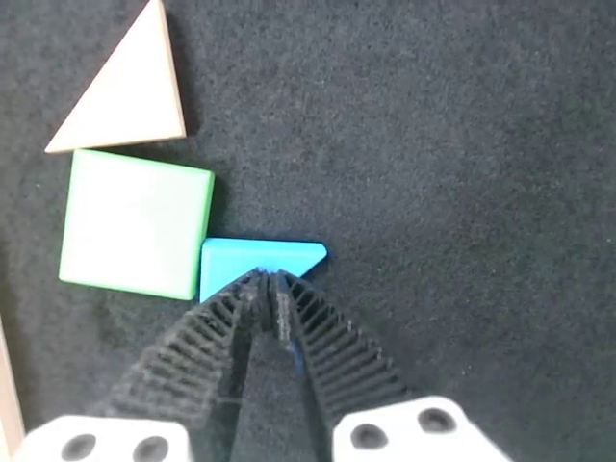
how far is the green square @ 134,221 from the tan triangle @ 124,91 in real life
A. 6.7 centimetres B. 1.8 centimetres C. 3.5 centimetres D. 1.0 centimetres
C. 3.5 centimetres
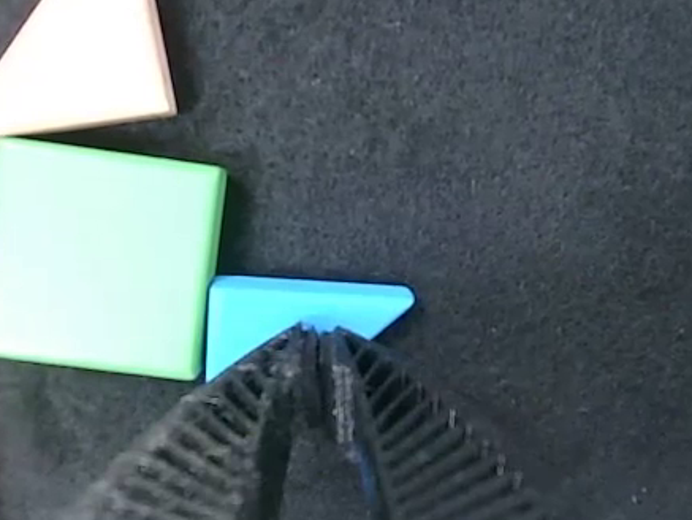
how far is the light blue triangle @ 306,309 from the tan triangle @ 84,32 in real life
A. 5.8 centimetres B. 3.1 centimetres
A. 5.8 centimetres
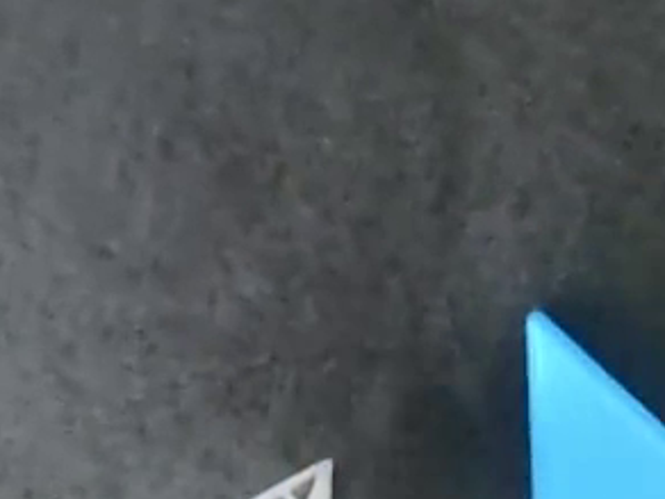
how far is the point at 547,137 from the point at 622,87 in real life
1.0 centimetres
